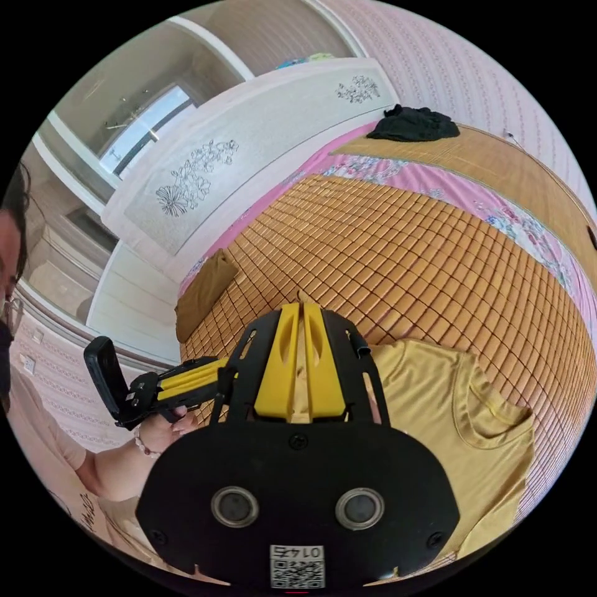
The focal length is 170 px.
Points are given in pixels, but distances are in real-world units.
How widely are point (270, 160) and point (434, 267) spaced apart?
76.8cm

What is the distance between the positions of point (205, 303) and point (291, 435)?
551 millimetres

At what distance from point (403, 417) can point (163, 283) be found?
120.8 centimetres

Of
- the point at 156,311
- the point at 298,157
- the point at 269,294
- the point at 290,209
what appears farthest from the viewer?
the point at 156,311

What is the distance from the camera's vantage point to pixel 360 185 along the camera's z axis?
44.8 cm

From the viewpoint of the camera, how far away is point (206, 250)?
0.740 metres

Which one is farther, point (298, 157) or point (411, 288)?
point (298, 157)

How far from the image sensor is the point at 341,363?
7.4 cm

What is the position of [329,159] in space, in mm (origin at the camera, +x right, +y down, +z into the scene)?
(131, -645, 620)

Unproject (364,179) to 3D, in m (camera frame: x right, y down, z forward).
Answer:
(0.210, -0.401, 0.460)

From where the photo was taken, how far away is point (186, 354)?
48.5cm

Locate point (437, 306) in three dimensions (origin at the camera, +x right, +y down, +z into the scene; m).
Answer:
(0.223, 0.006, 0.231)

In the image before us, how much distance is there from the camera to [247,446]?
0.041 meters

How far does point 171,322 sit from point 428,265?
4.549ft

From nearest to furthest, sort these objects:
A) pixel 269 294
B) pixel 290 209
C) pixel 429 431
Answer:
pixel 429 431 < pixel 269 294 < pixel 290 209

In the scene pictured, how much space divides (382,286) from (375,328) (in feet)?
0.253

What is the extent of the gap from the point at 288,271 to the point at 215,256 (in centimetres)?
33.4

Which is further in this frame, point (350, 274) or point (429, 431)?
point (350, 274)

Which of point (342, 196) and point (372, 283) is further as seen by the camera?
point (342, 196)

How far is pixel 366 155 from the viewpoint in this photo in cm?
52.6

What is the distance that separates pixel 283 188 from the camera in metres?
0.653

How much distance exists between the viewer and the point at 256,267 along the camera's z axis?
1.613ft

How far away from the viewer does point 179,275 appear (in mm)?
745
